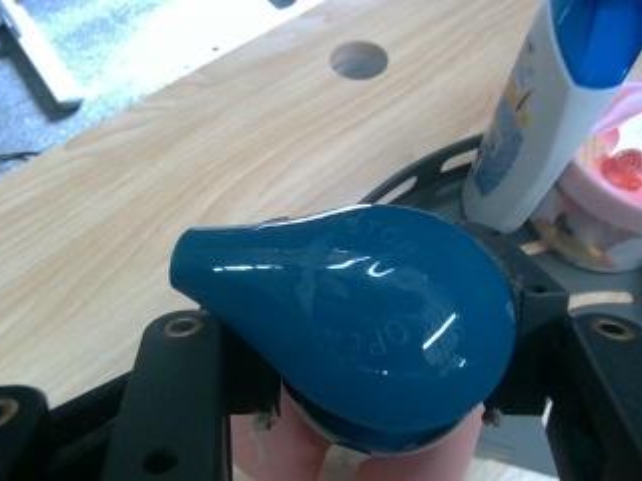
Can you measure the glossy blue flip cap @ column 358, row 323 to point column 289, row 129? Give it in metres. Leave out the unit.

0.290

How far back from the lens is the glossy blue flip cap @ column 358, row 323? Give it in metres. Leave out the unit.

0.068

Work out how far point column 289, row 129 is from the camera's viewpoint. Give it in metres. Leave out the unit.

0.339

Estimate the distance between the camera and point column 584, row 235. Give it in metres. Leave out the unit.

0.247

I need the depth offset of point column 27, row 63 relative to point column 342, row 273, please. Give it in metres. Leave out the unit.

1.275

For this image, determine the depth of point column 346, row 371. Give it in metres. Leave out the unit.

0.069

Depth-wise, which is further back, point column 544, row 223 or point column 133, row 105?

point column 133, row 105

